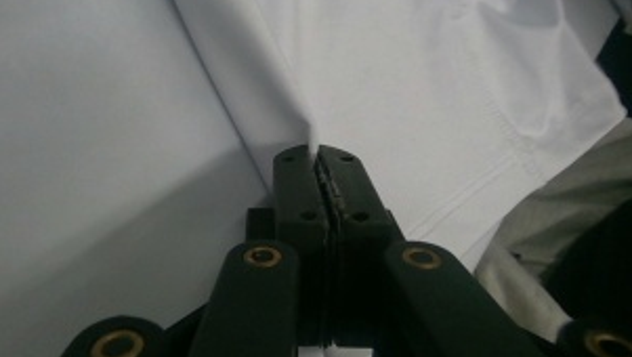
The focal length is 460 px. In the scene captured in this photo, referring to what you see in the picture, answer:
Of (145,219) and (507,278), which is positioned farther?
(507,278)

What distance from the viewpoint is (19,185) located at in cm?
8.3

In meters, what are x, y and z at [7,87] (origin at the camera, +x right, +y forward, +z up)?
(-0.063, 0.086, 0.018)

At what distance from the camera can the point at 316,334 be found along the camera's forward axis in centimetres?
8.4

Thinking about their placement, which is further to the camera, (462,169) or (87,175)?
(462,169)

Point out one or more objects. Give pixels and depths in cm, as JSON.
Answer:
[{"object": "white garment", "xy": [414, 38], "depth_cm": 16.0}]

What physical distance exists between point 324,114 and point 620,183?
30.4 cm

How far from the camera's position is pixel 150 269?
93 mm

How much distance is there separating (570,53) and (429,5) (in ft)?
0.261

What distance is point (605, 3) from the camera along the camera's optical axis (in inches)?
10.40

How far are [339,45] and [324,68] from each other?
1.1 cm

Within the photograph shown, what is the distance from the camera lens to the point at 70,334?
84 mm

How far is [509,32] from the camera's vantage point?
193mm

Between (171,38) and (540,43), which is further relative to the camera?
(540,43)

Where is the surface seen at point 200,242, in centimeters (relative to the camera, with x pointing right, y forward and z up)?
(-2.6, 10.0, -1.4)

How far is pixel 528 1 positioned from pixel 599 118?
58 mm

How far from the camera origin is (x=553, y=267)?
286 millimetres

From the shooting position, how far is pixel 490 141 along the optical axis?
0.554ft
